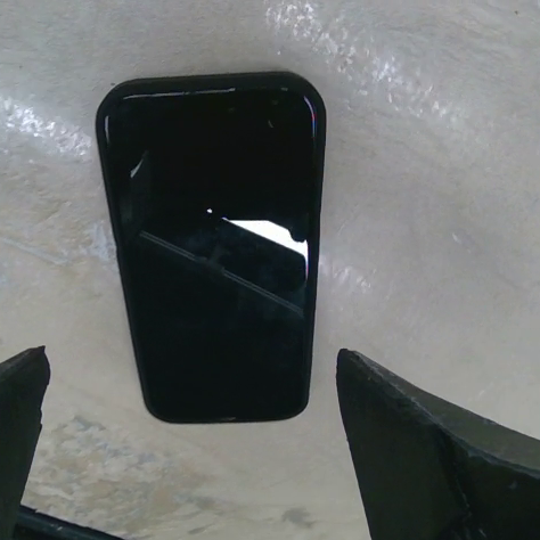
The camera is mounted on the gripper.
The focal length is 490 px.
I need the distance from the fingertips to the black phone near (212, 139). roughly 72 mm
